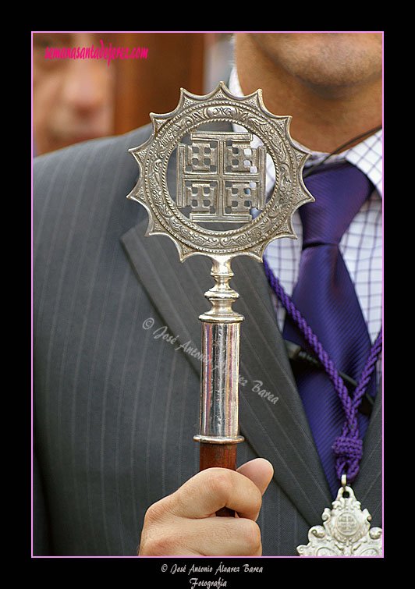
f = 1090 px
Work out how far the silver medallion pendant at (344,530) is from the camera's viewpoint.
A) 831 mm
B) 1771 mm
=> A)
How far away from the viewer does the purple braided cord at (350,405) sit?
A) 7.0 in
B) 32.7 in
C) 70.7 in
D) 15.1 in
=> B)
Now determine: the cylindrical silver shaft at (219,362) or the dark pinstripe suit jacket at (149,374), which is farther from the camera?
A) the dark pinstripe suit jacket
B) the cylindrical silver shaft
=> A)
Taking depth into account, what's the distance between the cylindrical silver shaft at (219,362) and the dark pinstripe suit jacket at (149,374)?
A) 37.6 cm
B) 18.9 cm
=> B)
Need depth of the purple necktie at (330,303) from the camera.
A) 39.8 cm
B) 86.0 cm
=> B)
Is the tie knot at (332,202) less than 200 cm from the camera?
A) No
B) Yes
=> B)
